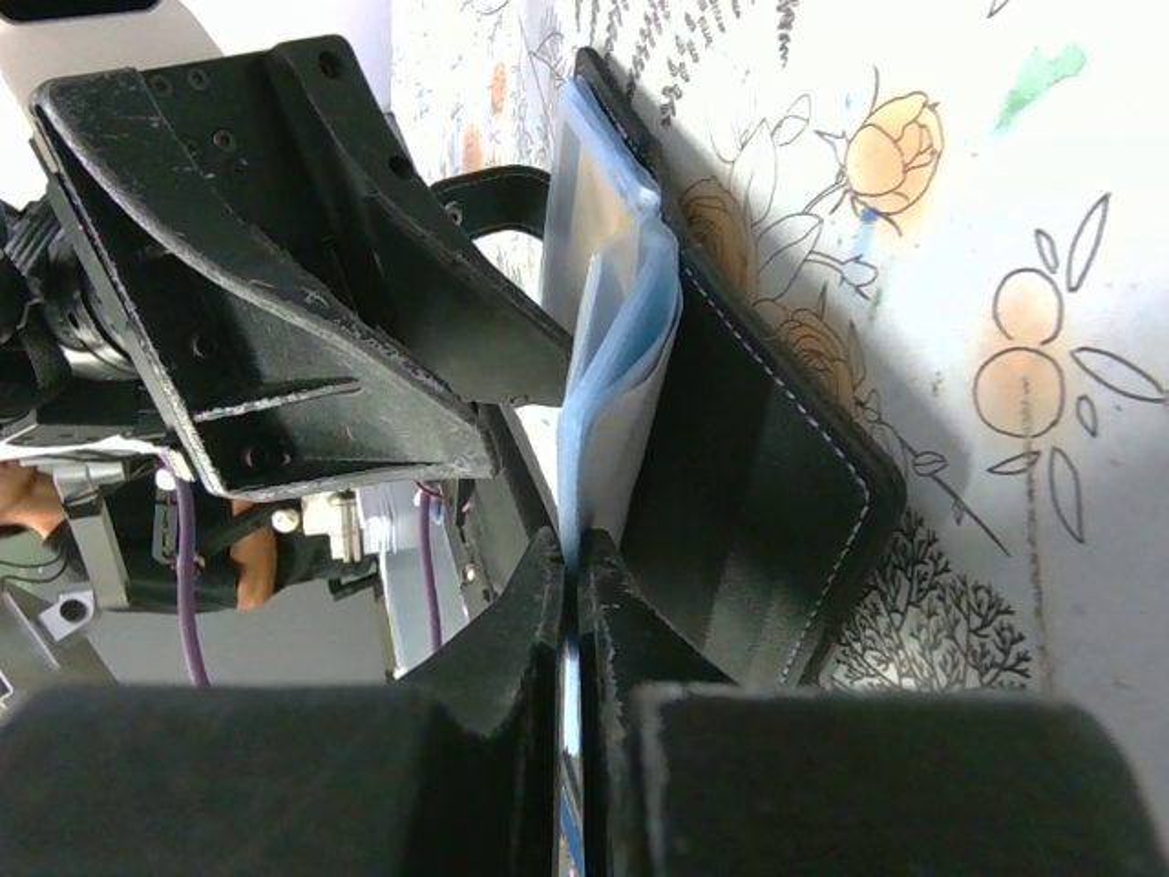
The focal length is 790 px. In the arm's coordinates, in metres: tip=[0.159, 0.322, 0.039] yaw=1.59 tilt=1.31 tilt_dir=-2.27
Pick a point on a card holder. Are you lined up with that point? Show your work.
Card holder: at (766, 503)
Spot straight below the gripper: (687, 531)
Gap right in the picture ≈ 0.024 m
Gap up in the picture ≈ 0.012 m
Picture right, in the arm's axes = (cos(yaw), sin(yaw)) = (cos(1.59), sin(1.59)) = (-0.019, 1.000)
Picture up, in the arm's axes = (-sin(yaw), cos(yaw)) = (-1.000, -0.019)
Move = gap right * picture right + gap up * picture up = 0.024 * (-0.019, 1.000) + 0.012 * (-1.000, -0.019) = (-0.012, 0.024) m
New position = tip + move = (0.159, 0.322) + (-0.012, 0.024) = (0.147, 0.346) m
Distance to move = sqrt((-0.012)^2 + 0.024^2) = 0.027 m
Lined up (within 0.02 m)? 0.027 >= 0.02, so no
